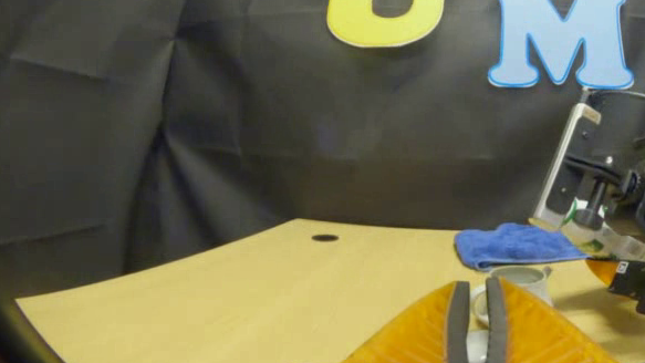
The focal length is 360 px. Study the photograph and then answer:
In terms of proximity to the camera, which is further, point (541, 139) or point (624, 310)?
point (541, 139)

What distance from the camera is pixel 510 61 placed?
670mm

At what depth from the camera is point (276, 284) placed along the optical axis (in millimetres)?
522

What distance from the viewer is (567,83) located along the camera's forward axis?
63.1 centimetres

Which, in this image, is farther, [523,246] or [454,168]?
[454,168]

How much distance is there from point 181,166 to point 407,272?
0.687 metres

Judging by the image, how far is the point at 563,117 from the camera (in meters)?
0.642

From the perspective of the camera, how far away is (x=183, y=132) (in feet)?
3.063

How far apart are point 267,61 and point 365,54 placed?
0.256 m

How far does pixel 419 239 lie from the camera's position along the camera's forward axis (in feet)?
2.454

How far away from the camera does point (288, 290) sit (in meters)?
0.505

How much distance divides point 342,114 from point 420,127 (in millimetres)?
188

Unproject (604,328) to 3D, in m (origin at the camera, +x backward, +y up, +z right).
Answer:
(-0.272, -0.204, 0.275)

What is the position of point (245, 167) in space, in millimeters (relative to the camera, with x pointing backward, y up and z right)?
(-935, 33, -209)

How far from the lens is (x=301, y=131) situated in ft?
2.833

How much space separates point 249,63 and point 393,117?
16.05 inches

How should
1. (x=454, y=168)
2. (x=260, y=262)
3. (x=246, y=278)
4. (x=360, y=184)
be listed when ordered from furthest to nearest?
(x=360, y=184) > (x=454, y=168) > (x=260, y=262) > (x=246, y=278)

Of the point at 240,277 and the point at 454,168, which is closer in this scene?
the point at 240,277

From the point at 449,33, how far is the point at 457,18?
0.051 metres

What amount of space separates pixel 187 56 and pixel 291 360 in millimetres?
894

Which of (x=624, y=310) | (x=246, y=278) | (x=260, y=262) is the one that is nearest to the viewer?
(x=624, y=310)

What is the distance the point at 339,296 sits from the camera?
1.587 feet

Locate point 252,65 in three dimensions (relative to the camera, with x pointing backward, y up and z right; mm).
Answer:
(-867, 313, -198)
